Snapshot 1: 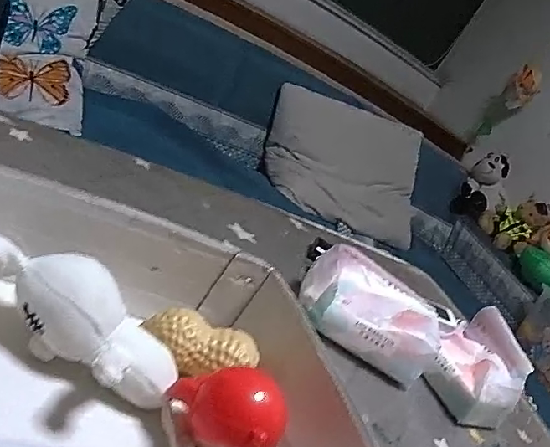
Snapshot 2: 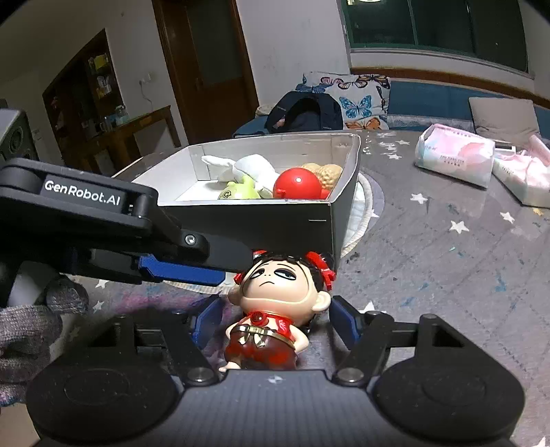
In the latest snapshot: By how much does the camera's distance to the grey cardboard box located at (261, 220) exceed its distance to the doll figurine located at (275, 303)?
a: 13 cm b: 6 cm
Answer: b
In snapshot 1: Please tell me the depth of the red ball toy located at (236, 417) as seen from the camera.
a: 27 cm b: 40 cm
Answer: a
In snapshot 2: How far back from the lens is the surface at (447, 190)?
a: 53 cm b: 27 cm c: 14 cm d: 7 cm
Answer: b
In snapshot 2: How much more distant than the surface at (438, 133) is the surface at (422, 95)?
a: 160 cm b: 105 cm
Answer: b
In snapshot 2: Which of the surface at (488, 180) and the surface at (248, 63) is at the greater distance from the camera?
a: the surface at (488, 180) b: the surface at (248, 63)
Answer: b
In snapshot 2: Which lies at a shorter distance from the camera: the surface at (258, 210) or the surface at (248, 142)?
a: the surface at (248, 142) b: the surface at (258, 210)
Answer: b
